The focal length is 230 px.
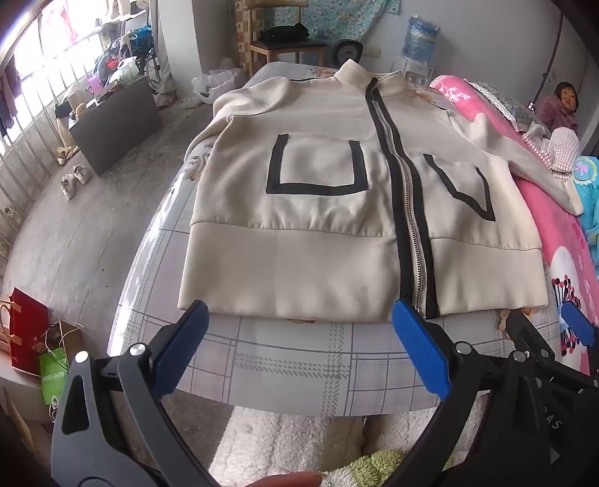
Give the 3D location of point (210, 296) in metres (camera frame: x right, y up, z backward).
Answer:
(-0.082, -0.052, -0.192)

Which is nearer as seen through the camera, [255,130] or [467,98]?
[255,130]

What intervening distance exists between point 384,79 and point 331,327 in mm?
537

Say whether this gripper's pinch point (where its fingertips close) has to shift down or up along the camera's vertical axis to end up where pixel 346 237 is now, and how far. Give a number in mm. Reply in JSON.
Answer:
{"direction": "up", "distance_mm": 36}

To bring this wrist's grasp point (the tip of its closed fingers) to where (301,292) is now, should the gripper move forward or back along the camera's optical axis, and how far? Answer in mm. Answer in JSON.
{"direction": "forward", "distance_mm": 70}

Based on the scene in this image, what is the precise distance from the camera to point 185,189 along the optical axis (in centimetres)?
26.9

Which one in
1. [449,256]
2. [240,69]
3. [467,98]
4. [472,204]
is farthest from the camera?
[240,69]

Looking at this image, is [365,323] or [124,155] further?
[124,155]

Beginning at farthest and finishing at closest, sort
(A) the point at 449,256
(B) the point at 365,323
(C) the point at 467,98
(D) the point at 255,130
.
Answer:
(C) the point at 467,98, (D) the point at 255,130, (A) the point at 449,256, (B) the point at 365,323

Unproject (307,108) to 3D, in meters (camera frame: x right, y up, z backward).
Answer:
(0.011, 0.237, -0.374)

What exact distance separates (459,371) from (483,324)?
216 mm

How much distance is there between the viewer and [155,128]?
114.1cm

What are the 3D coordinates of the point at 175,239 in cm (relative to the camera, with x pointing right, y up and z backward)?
(-14.0, -0.1, -22.9)

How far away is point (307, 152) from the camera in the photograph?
292 millimetres

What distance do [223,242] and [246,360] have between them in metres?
0.114

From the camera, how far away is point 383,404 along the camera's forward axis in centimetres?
15.5

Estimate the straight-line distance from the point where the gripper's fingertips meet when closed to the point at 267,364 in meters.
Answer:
0.088

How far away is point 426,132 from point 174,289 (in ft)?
1.588

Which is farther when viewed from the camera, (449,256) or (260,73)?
(260,73)

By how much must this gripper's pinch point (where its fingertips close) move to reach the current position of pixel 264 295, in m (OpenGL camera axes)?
(-0.032, -0.015, -0.067)

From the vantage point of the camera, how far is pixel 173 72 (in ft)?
3.948

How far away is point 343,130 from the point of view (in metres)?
0.340

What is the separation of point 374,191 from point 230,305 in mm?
193

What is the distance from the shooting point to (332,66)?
1.391 meters

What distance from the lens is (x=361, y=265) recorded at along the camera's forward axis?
21.2 centimetres

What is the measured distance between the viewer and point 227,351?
0.577ft

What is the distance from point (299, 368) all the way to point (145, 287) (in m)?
0.176
